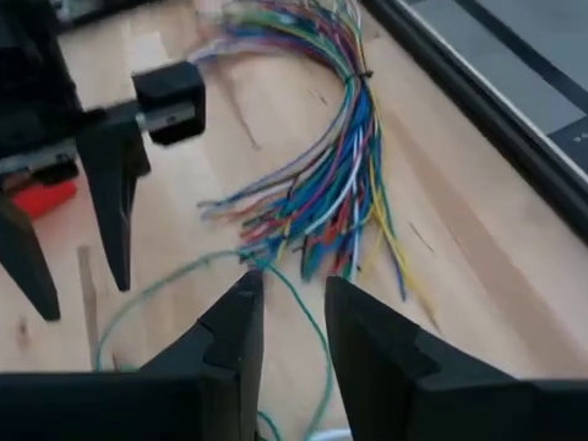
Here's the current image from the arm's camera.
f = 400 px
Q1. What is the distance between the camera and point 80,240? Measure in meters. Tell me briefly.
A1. The distance between the lens and point 80,240 is 0.326 m.

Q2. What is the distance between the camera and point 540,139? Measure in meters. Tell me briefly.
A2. The distance between the lens and point 540,139 is 0.321 m.

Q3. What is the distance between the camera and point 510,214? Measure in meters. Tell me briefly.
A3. The distance between the lens and point 510,214 is 0.312 m.

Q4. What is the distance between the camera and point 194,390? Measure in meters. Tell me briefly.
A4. The distance between the lens and point 194,390 is 0.034 m.

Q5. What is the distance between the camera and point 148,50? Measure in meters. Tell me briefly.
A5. The distance between the lens and point 148,50 is 0.451 m.

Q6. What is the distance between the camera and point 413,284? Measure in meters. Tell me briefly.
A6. The distance between the lens and point 413,284 is 0.288 m.

